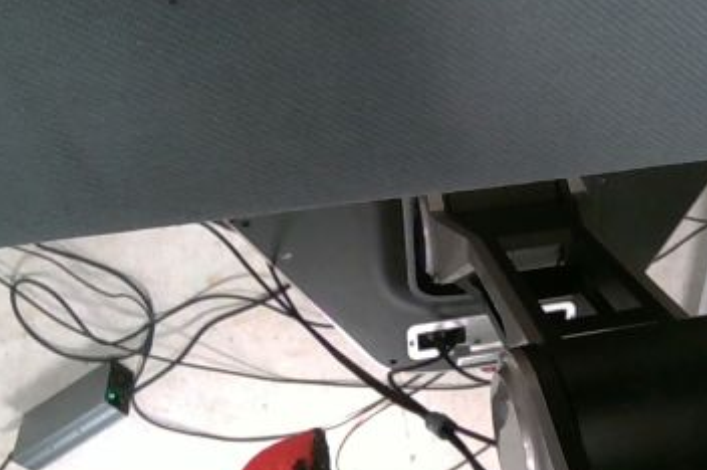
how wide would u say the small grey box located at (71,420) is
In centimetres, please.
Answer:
I'd put it at 9.0 centimetres.
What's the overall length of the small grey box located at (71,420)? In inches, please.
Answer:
It's 9.5 inches long.
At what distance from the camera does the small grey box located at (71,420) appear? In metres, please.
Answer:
About 1.309 metres.
